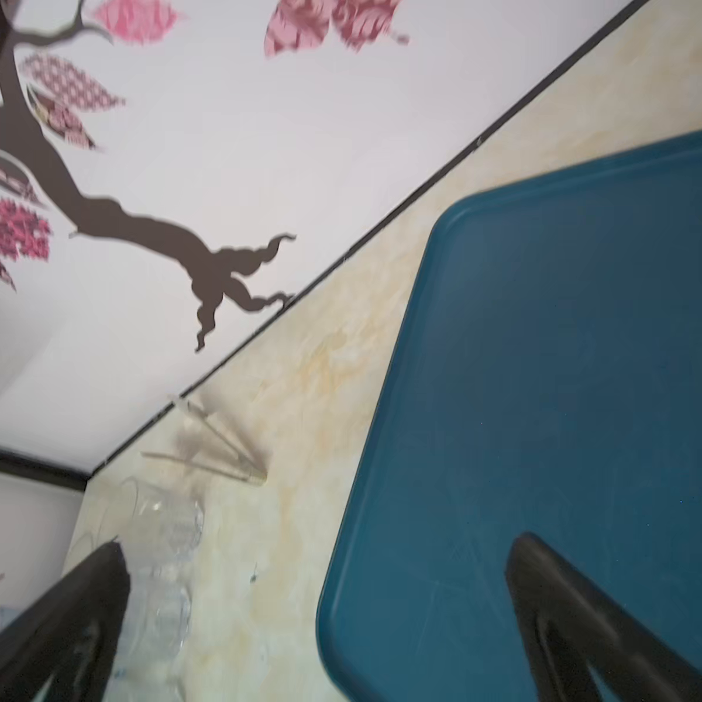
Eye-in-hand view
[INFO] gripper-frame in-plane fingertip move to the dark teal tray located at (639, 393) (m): 0.182 right; 0.040 down
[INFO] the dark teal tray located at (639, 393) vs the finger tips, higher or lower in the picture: higher
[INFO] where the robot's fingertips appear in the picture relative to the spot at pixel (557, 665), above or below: above
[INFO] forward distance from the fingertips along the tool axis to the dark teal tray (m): 0.119
